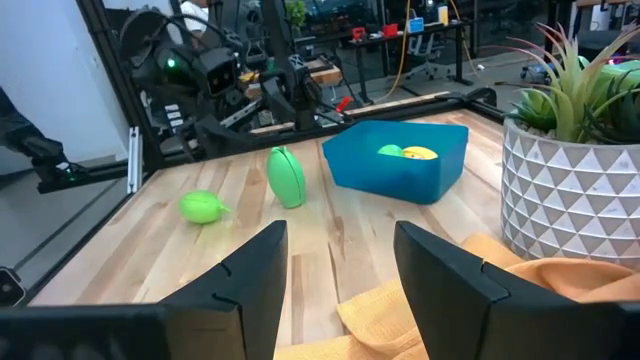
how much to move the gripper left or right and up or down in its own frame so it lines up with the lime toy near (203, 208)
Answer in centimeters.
It's 17.5 cm left and 14.5 cm down in the gripper's frame.
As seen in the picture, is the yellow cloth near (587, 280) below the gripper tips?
Yes.
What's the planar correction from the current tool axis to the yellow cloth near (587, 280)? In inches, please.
Move 7.6 in right and 4.0 in down.
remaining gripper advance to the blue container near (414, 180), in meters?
Roughly 0.285 m.
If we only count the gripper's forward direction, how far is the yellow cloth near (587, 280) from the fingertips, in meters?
Something like 0.105 m.
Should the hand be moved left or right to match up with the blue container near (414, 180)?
Easy: right.
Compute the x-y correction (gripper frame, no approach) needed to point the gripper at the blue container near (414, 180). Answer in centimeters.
You'd move 10.9 cm right and 8.9 cm down.
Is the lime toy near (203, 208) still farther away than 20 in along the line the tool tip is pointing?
No.
